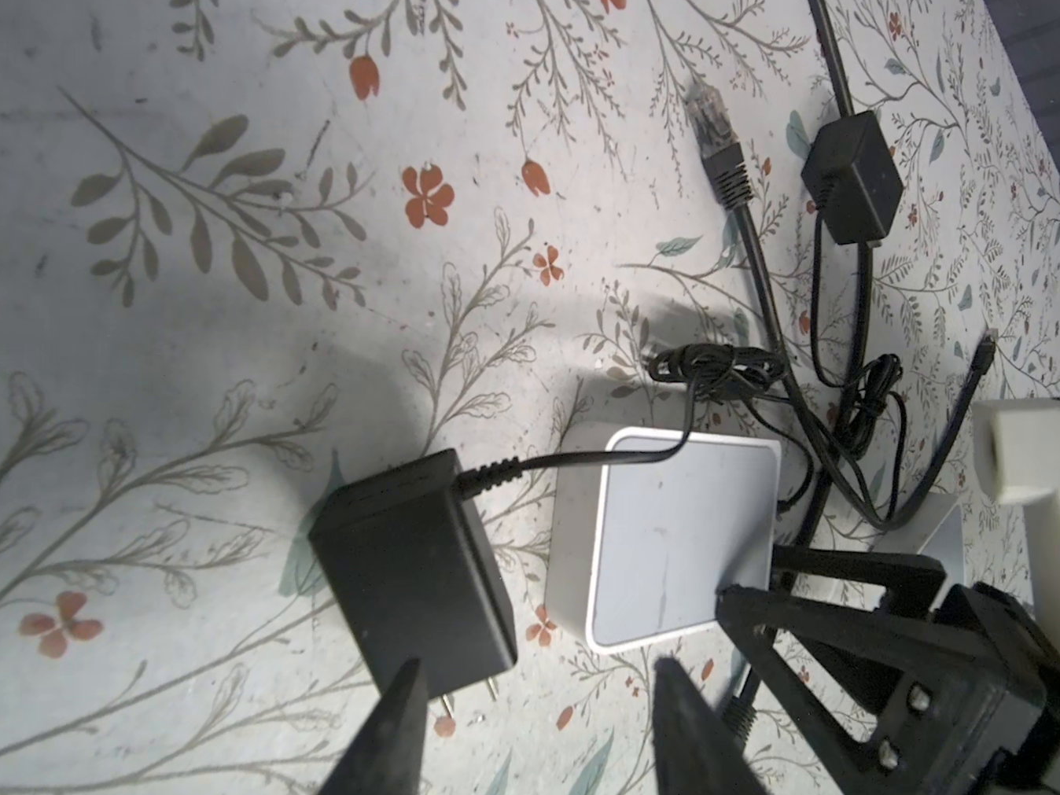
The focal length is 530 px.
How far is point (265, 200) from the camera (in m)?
0.128
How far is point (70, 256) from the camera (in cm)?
10.7
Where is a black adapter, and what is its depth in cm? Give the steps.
Location: (849, 173)
Edge pixels: (829, 123), (876, 240)
Apparent span = sqrt((876 - 829)^2 + (240 - 123)^2) = 126 px
Actual span ≈ 6.0 cm
Depth = focal length * actual span / apparent span = 530 * 6.0 / 126 = 25.2 cm
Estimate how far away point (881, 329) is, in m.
0.330
